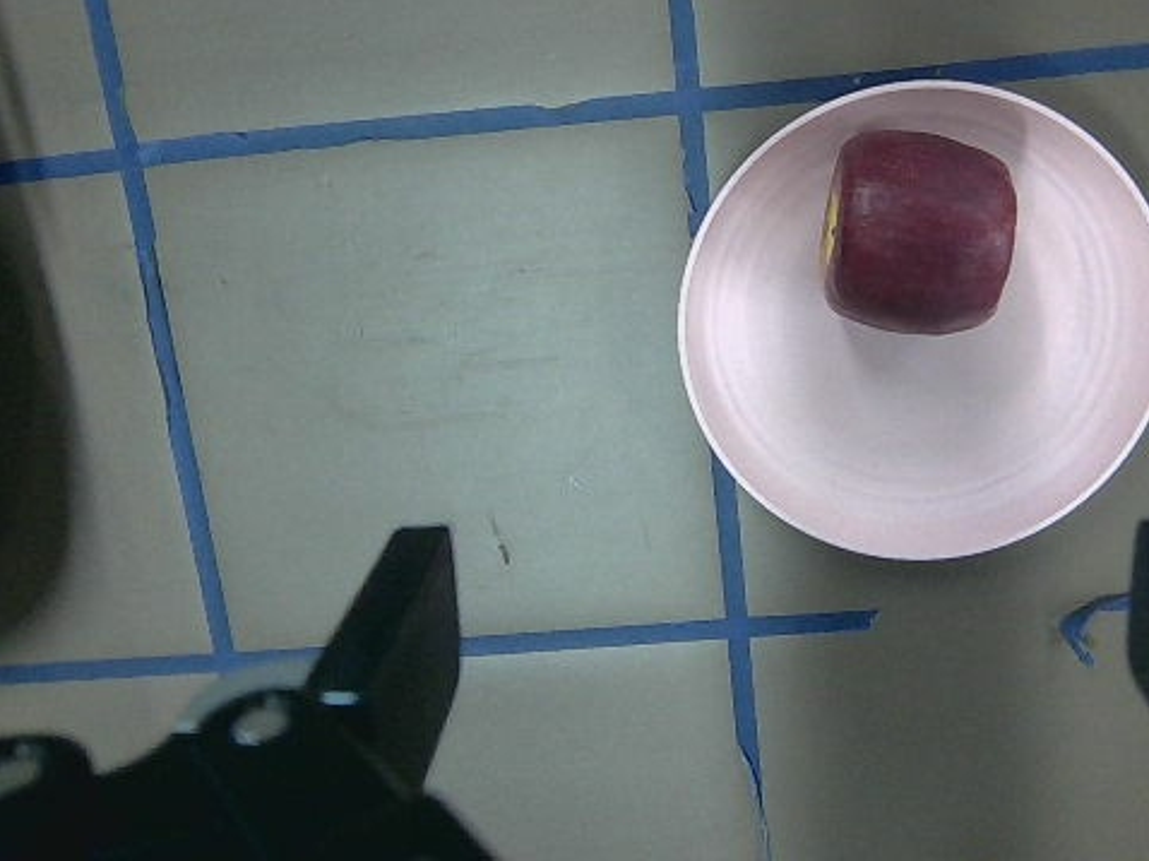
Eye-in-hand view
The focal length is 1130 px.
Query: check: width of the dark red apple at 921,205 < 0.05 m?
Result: nope
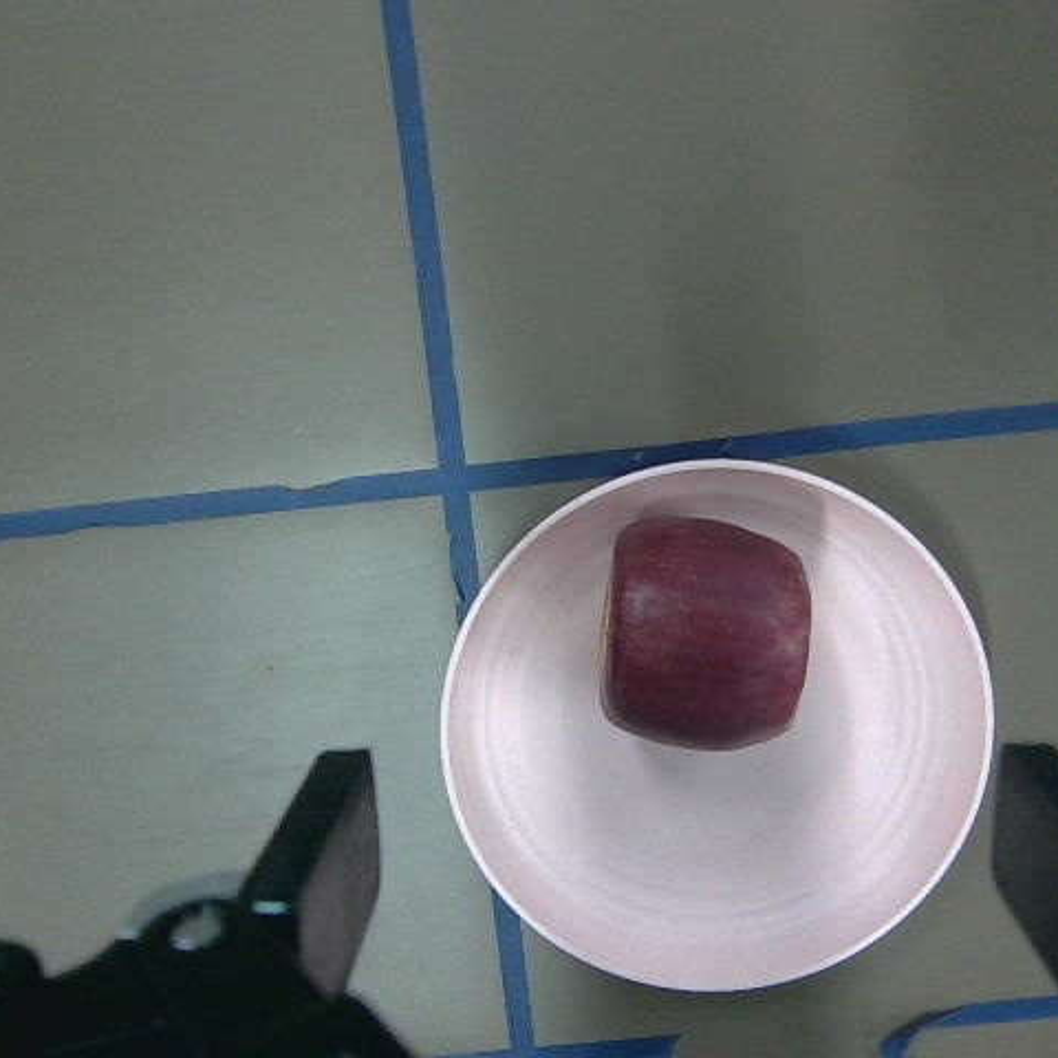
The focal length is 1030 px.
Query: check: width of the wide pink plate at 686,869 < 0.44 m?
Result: yep
